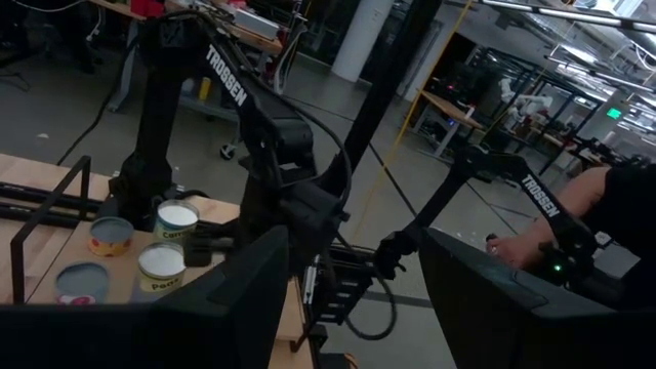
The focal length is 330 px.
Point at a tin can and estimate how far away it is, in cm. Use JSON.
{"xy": [160, 275], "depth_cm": 45.1}
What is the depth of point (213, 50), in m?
0.42
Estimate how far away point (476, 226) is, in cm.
381.8
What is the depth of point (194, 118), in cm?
308.8
